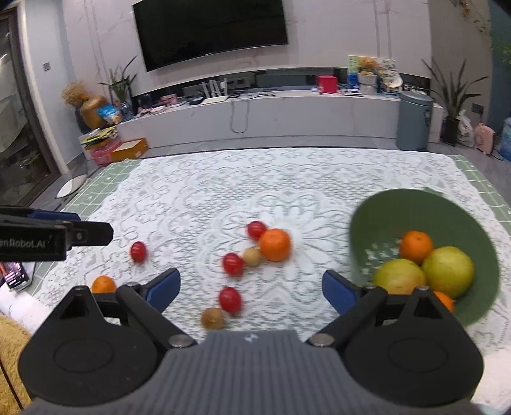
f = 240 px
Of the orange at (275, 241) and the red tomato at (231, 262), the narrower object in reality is the red tomato.
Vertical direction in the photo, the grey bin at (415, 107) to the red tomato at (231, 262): down.
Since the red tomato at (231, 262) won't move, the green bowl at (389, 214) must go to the left in the image to meet it.
